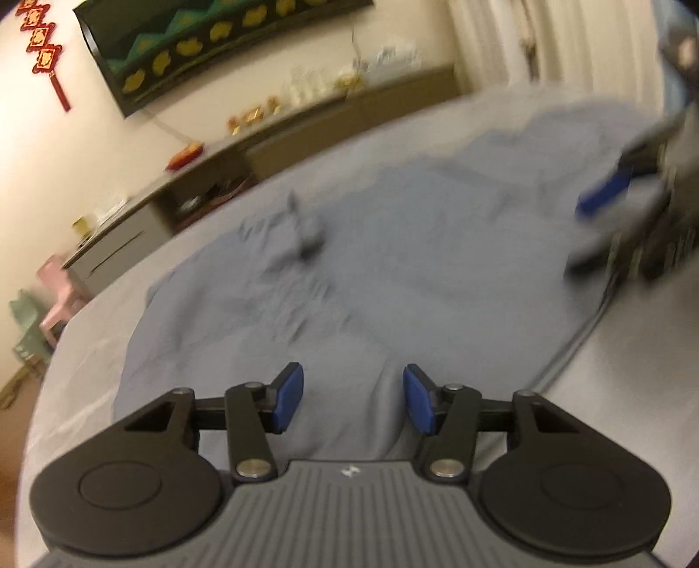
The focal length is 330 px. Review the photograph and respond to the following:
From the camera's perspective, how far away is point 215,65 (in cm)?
123.1

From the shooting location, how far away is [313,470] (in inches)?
2.47

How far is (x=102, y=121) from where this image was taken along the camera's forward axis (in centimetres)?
115.0

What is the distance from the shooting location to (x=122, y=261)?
1.322 m

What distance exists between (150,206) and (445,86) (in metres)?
1.565

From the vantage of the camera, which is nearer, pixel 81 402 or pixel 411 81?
pixel 81 402

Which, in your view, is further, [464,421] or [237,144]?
[237,144]

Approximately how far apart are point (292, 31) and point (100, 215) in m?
1.463

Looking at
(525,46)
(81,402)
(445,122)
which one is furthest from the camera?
(525,46)

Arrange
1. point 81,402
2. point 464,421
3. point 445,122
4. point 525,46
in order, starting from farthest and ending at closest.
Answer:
1. point 525,46
2. point 445,122
3. point 81,402
4. point 464,421

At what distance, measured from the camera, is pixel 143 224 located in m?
1.277

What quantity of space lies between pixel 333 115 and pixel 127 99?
41.71 inches

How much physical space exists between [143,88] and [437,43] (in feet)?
5.485

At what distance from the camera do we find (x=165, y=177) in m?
1.372

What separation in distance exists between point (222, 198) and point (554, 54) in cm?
203.0

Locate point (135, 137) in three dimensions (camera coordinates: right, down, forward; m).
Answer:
(-1.128, -0.840, 1.285)

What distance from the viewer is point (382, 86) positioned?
129.0cm

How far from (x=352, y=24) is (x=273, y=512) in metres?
1.982

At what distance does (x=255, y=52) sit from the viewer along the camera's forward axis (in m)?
1.263

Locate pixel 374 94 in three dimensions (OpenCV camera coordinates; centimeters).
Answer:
(11.5, -94.1, 129.3)

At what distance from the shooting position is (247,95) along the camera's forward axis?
1390 mm

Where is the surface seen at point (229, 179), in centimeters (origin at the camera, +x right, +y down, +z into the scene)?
(-61.9, -60.6, 152.1)

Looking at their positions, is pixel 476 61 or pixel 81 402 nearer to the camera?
pixel 81 402
